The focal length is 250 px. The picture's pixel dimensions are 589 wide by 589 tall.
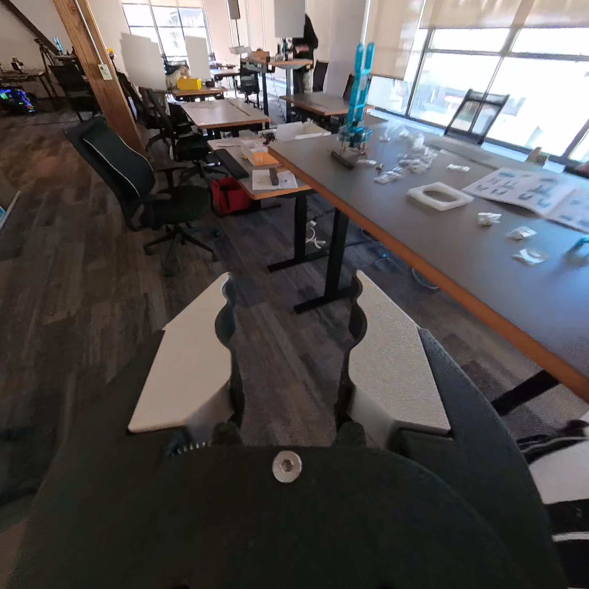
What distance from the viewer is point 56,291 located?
1.926 metres

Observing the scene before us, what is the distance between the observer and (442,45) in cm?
354.1

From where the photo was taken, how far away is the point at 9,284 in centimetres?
197.8

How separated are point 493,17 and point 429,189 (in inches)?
168.49

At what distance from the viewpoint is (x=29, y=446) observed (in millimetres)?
1202

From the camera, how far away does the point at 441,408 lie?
0.064 m

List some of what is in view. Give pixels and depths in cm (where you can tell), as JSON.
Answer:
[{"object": "red bag", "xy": [229, 196], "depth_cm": 256.9}, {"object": "wooden post", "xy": [99, 73], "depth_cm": 266.8}, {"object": "long grey table", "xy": [462, 255], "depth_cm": 50.6}, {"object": "person", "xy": [306, 47]}]

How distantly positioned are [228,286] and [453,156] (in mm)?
1126

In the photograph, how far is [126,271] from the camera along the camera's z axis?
2.080 meters

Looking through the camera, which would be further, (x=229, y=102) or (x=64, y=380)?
(x=229, y=102)

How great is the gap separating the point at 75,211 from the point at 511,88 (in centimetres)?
540.4

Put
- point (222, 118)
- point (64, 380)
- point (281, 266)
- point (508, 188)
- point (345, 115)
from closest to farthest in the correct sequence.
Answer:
point (508, 188), point (64, 380), point (281, 266), point (222, 118), point (345, 115)

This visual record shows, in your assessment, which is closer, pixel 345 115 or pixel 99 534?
pixel 99 534

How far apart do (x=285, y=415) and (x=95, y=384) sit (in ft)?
3.625

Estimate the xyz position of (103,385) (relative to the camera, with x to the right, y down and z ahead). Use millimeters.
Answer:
(-1088, 520, 1408)

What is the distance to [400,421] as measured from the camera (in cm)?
6.2

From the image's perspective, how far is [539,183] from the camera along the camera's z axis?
0.717 metres

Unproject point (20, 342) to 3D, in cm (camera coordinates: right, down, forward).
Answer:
(-178.5, 31.0, 160.8)
